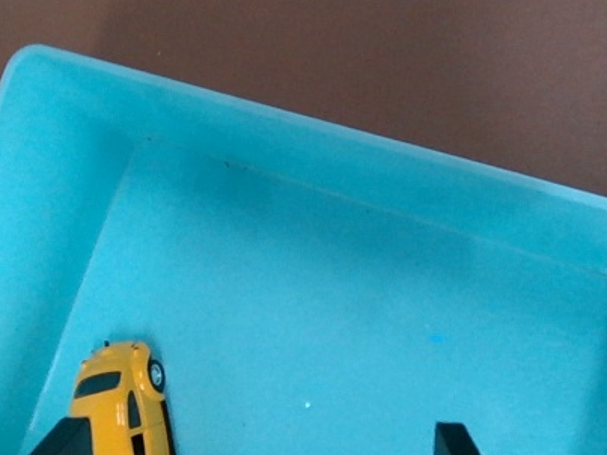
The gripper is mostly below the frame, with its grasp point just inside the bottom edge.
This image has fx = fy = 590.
From the hand's current position, the car near 133,442 is to the left.
